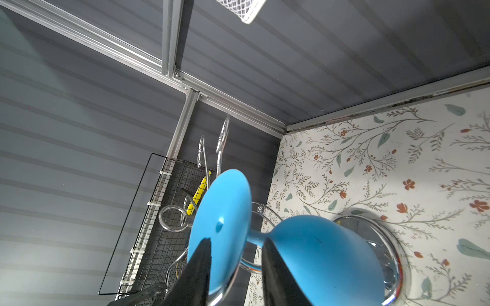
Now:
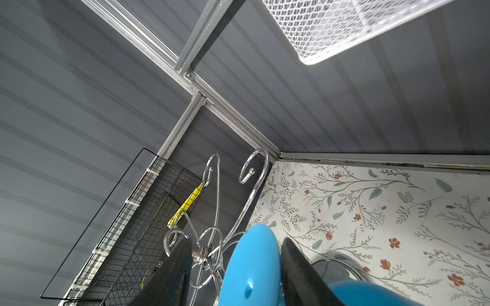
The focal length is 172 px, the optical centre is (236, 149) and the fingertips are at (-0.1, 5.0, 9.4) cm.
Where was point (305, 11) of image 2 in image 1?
out of view
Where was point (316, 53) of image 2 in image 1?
[249, 9]
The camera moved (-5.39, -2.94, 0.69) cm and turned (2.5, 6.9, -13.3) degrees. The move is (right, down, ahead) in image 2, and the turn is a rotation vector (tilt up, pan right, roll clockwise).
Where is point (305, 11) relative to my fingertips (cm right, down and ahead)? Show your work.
Same point in image 1: out of view, so can't triangulate
Depth by eye ≈ 13.6 cm
Right of the camera ≈ 5.5 cm
Down from the camera ≈ -10.2 cm
Offset = (right, down, depth) − fingertips = (5.5, -10.2, 13.6) − (-0.1, 5.0, 9.4) = (5.6, -15.2, 4.2) cm
Is that point where the fingertips would close? no
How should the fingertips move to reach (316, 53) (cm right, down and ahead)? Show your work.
Same point in image 1: (249, 9)
Lens distortion: small
With the camera's turn undone = (249, 9) rotated by (-2.5, -6.9, 13.3) degrees = (258, 27)
Parallax in x = 258 − 316 = -58 px
Pixels from centre = 258 − 236 = 22 px
Depth = (focal length × move right − pixels from centre × move ahead) ÷ parallax = (172 × (-5.39) − 22 × 0.69) ÷ (-58) = (-927.08 − 15.18) ÷ (-58) = -942.26 ÷ (-58) = 16.2 cm
Right of the camera ≈ 7.6 cm
Down from the camera ≈ -8.4 cm
Offset = (right, down, depth) − fingertips = (7.6, -8.4, 16.2) − (-0.1, 5.0, 9.4) = (7.7, -13.4, 6.8) cm
Is that point where the fingertips would close? no
